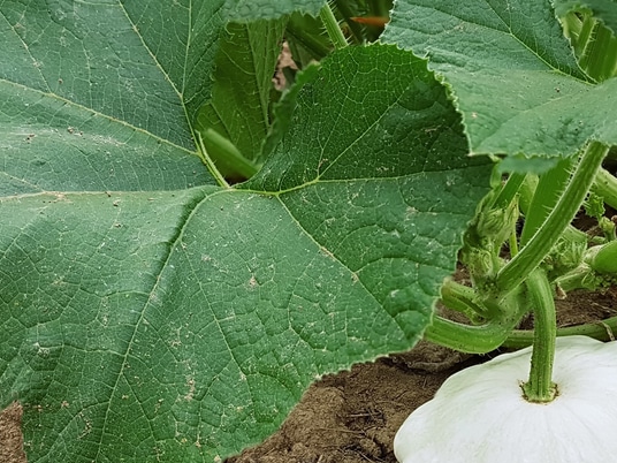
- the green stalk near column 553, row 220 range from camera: 721 mm
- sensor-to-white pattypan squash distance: 771 mm
